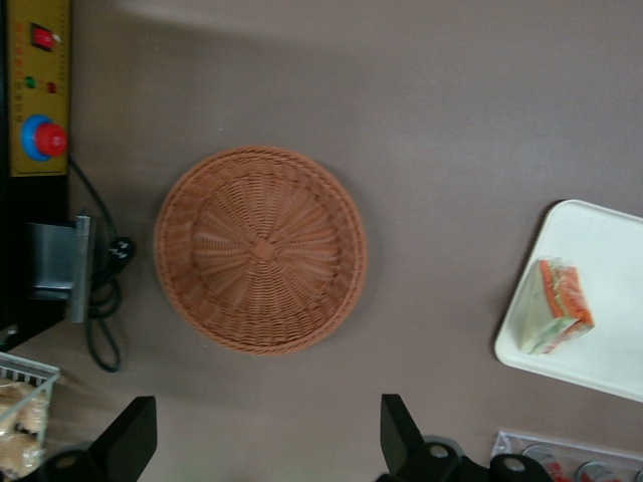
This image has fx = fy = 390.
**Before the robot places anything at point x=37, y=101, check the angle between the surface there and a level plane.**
89°

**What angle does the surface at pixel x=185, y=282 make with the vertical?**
36°

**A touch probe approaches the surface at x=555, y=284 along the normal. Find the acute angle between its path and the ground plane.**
19°

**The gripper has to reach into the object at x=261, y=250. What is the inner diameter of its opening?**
27.4 cm

